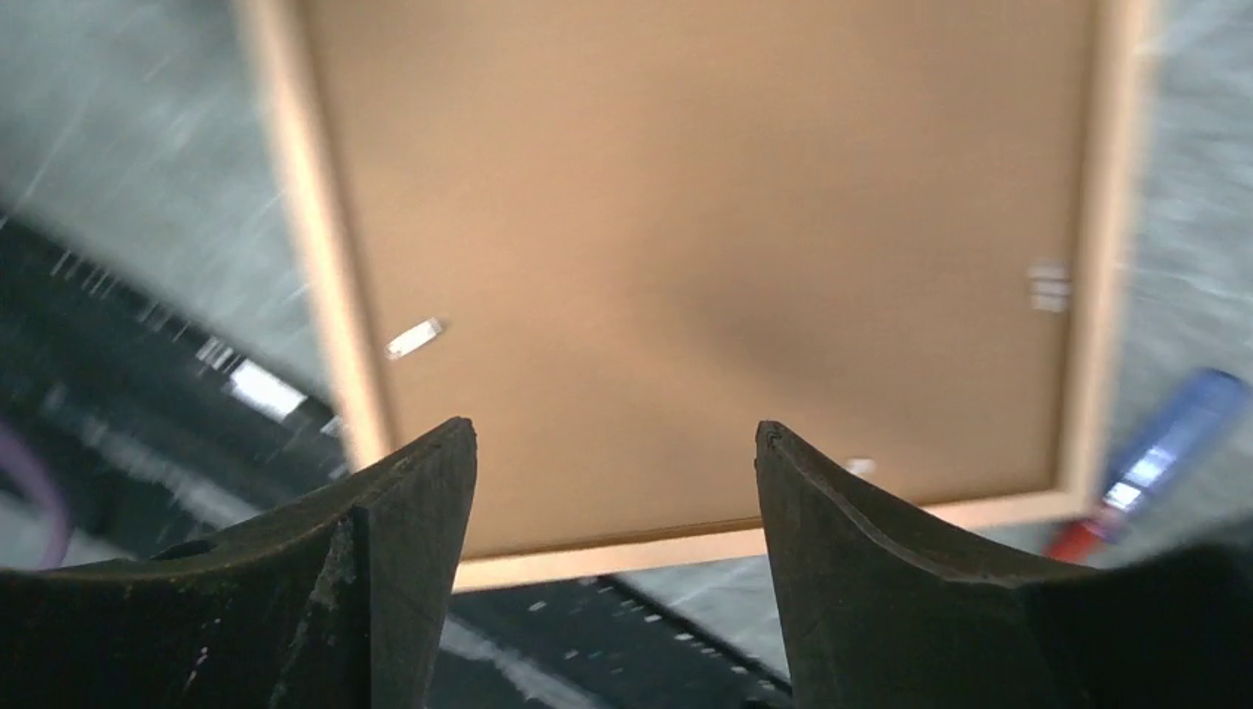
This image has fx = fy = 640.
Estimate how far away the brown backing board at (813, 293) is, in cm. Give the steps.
True span ≈ 34.9 cm
Endpoints: (315, 293), (1116, 293)
Span in pixels = 1116 − 315 = 801 px
Depth = focal length × true span ÷ span in pixels = 640 × 34.9 ÷ 801 = 27.9 cm
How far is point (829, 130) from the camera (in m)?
0.265
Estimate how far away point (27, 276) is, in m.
0.266
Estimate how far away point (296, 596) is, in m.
0.071
